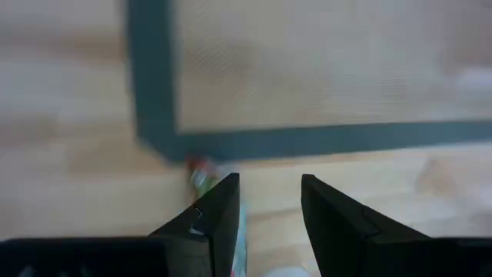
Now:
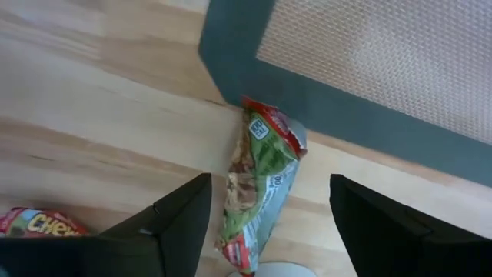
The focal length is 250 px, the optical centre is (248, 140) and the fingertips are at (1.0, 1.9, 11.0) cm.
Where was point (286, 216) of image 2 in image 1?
[258, 230]
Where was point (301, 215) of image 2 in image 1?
[273, 223]
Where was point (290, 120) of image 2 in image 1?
[220, 163]
